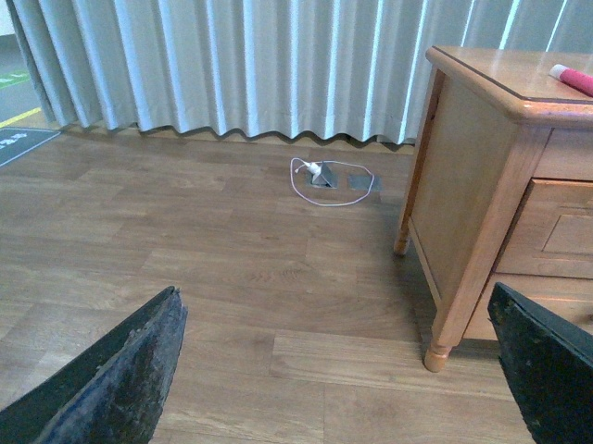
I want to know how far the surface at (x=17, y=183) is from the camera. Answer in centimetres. About 130 cm
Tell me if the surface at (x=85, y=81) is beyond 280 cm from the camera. No
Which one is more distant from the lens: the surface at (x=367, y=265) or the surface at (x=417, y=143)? The surface at (x=367, y=265)
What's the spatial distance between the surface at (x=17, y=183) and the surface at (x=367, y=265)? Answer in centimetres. About 125 cm
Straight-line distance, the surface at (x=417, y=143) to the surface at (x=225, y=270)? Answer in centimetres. About 56 cm
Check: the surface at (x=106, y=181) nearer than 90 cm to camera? No
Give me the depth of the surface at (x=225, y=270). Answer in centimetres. About 95 cm
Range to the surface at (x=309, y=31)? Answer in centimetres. About 144 cm
